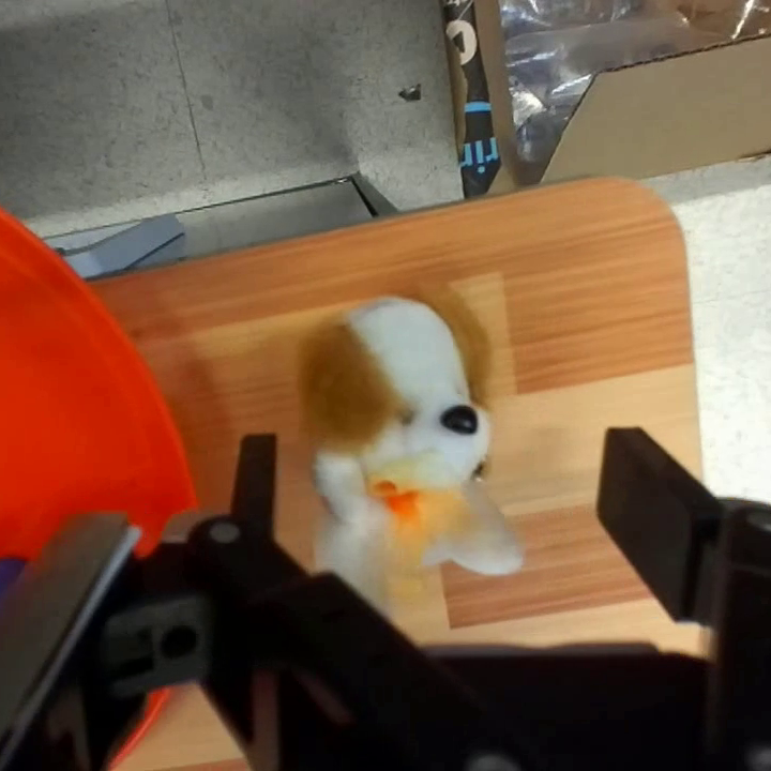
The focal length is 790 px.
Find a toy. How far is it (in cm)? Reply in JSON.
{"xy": [394, 373], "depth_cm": 18.2}
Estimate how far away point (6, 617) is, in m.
0.10
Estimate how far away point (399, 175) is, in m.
0.74
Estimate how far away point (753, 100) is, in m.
0.44
